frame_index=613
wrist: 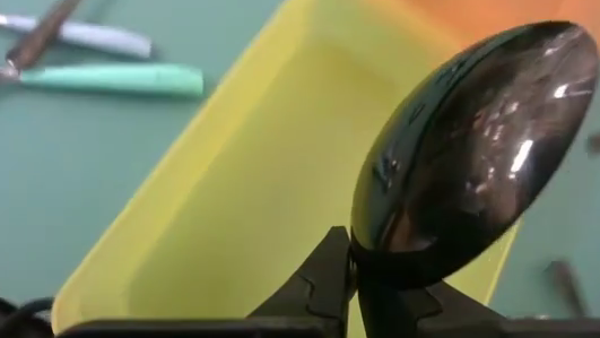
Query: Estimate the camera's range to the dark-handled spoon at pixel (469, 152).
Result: 0.062 metres
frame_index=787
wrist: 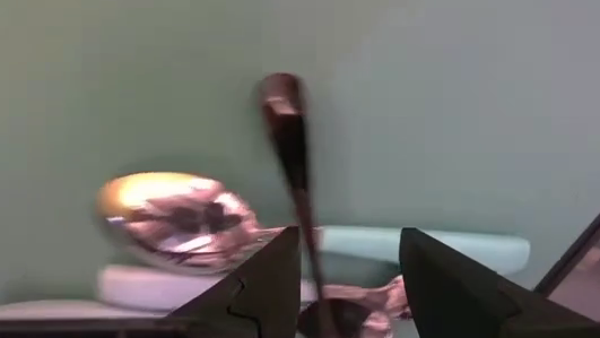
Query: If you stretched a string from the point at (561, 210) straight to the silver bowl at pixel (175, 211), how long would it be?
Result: 0.189 metres
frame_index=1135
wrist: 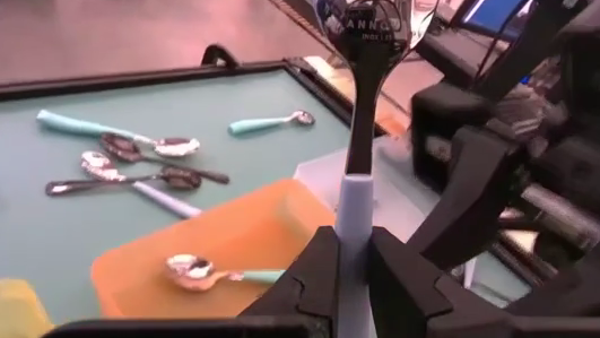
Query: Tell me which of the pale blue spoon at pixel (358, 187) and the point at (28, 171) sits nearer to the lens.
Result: the pale blue spoon at pixel (358, 187)
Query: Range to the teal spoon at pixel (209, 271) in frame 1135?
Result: 0.392 metres
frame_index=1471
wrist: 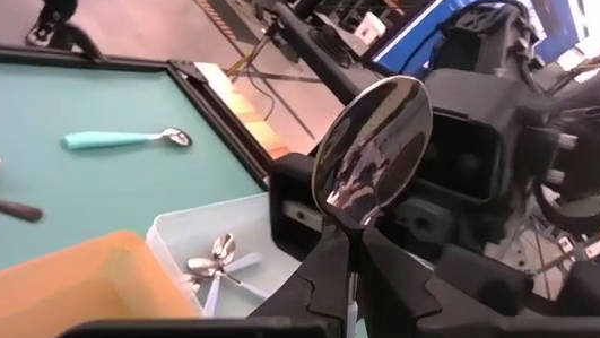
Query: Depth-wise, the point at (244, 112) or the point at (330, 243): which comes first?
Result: the point at (330, 243)
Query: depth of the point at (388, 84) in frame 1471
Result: 0.098 metres
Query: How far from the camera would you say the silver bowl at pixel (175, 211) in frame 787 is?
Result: 0.141 metres
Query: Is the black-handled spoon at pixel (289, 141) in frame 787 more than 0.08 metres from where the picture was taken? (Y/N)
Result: Y
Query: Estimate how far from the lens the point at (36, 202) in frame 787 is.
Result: 0.132 metres
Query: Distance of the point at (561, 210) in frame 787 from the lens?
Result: 0.183 metres
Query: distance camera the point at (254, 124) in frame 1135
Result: 0.628 metres
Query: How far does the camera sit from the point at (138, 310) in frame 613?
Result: 0.222 metres
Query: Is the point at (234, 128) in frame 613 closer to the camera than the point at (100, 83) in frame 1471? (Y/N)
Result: Y
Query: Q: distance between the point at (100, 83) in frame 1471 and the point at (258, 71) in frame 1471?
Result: 2.908 metres
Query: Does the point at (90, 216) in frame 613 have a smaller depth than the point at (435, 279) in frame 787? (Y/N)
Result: N
